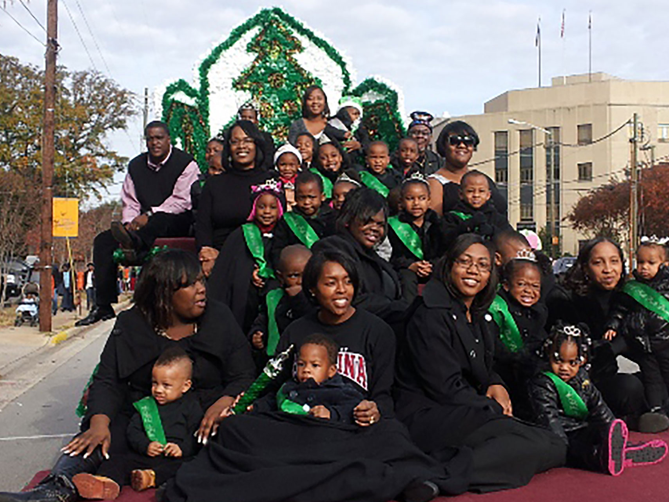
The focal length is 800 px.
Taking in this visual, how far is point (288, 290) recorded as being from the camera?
5030 mm

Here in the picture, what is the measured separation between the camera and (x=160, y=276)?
440 cm

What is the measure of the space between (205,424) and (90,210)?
41.6m

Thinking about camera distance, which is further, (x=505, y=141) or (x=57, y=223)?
(x=505, y=141)

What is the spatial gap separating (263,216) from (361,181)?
161 cm

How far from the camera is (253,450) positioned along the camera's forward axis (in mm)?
3829

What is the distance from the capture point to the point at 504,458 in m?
3.88

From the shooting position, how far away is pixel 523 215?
5413 centimetres

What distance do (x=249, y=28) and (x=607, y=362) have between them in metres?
4.96

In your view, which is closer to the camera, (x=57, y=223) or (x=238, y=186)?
(x=238, y=186)

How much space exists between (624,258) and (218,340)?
279 centimetres

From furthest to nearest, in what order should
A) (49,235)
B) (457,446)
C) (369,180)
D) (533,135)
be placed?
(533,135) > (49,235) > (369,180) > (457,446)

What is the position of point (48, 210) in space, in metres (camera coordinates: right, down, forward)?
(-6.27, -0.88, 17.76)

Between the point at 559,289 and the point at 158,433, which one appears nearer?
the point at 158,433

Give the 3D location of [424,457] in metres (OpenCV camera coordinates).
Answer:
(0.43, 0.99, 3.84)

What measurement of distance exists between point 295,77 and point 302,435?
17.3ft

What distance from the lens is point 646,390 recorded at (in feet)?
17.6

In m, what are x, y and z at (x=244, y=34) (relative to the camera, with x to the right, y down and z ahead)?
(-0.92, -2.21, 8.22)

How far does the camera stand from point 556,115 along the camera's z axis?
172 feet

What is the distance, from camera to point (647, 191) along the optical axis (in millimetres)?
35537

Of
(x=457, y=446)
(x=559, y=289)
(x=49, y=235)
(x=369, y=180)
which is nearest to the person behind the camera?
(x=457, y=446)

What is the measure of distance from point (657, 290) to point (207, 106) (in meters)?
4.77

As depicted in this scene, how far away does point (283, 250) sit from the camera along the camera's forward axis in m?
5.09
